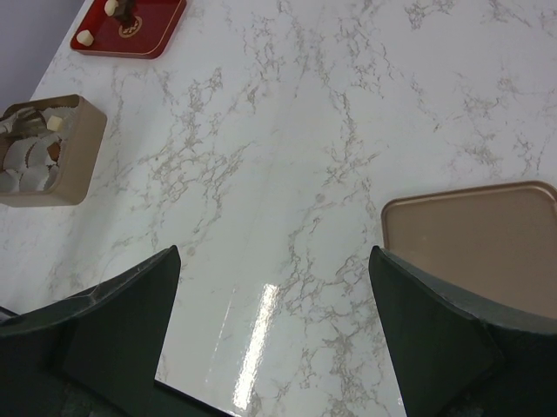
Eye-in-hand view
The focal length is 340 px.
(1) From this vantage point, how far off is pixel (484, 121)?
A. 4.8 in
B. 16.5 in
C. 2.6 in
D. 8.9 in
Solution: B
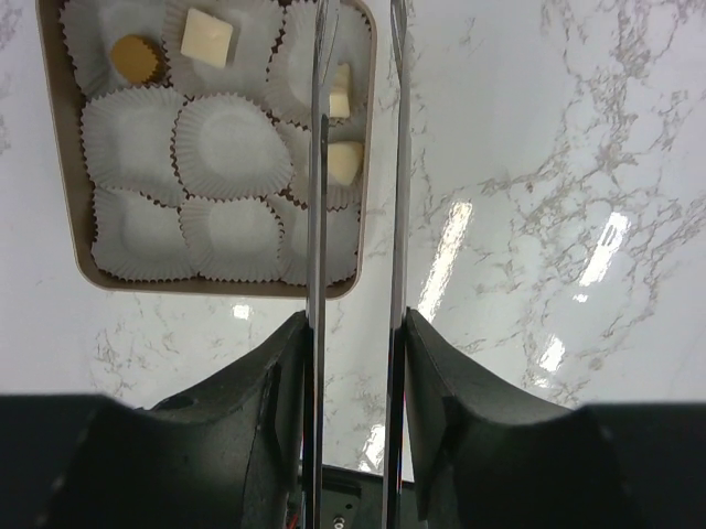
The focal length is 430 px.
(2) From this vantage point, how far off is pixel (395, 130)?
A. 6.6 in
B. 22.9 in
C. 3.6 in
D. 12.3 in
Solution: D
